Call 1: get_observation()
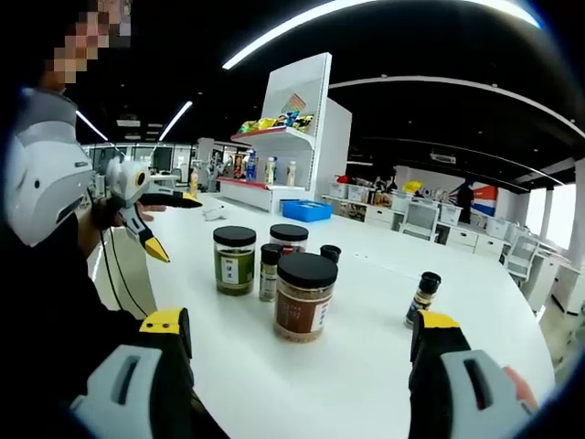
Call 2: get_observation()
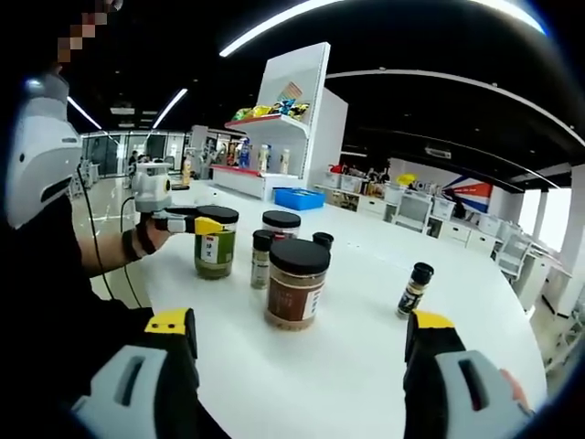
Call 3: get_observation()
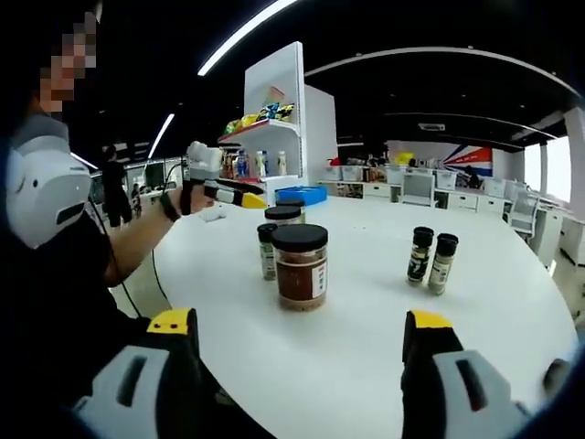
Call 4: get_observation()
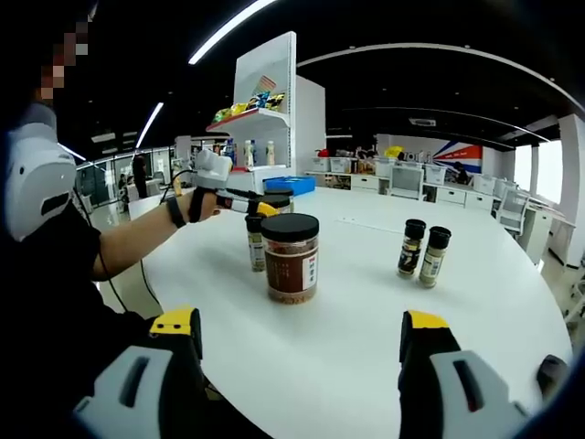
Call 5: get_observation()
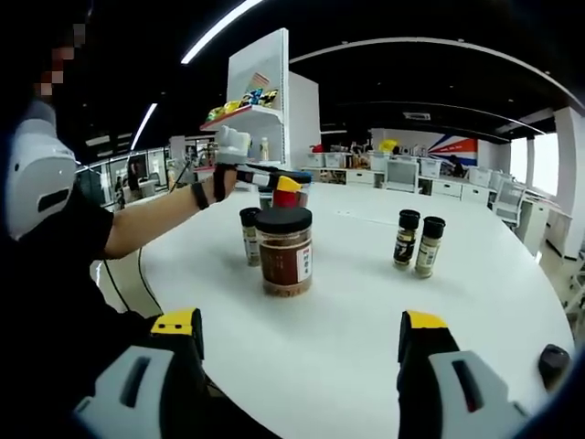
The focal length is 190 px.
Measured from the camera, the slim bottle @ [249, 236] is 35.0 centimeters away.
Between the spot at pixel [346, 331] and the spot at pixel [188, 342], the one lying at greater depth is the spot at pixel [346, 331].
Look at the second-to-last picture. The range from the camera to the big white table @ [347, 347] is 19.4 centimeters.
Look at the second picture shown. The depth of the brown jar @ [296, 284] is 23.3 centimeters.
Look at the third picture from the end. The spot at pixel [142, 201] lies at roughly 450.7 centimeters from the camera.
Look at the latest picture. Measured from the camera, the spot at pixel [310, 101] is 320.2 centimeters away.
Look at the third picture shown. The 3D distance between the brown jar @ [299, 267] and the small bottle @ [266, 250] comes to 12.1 centimeters.
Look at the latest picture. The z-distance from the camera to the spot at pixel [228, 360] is 16.6 centimeters.
